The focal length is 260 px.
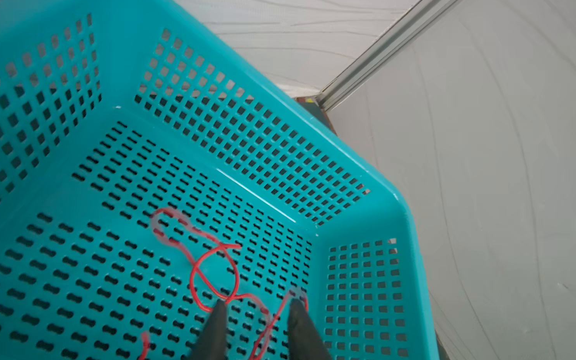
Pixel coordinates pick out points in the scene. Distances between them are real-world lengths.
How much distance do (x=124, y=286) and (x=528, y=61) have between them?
20.43 inches

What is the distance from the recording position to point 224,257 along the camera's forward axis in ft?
0.81

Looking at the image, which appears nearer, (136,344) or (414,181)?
(136,344)

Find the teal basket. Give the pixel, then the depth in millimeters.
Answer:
[408,228], 289 millimeters

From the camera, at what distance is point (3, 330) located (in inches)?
5.31

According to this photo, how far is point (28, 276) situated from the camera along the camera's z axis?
0.15 m

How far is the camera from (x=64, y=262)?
0.552 ft

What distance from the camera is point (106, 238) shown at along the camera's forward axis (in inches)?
7.37

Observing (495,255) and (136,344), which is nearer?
(136,344)

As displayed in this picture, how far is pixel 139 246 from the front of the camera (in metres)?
0.20

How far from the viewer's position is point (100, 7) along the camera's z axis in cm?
15.8

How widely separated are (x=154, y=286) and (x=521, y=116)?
48.0 centimetres

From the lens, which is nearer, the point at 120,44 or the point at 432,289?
the point at 120,44

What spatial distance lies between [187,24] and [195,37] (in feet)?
0.03

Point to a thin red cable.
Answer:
(194, 267)

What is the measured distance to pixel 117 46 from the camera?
0.19 m

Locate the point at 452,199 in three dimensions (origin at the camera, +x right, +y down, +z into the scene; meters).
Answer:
(0.255, 0.028, 0.450)

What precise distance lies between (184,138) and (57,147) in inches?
4.21

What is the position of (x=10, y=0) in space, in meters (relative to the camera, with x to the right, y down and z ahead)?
(-0.138, -0.083, 0.109)
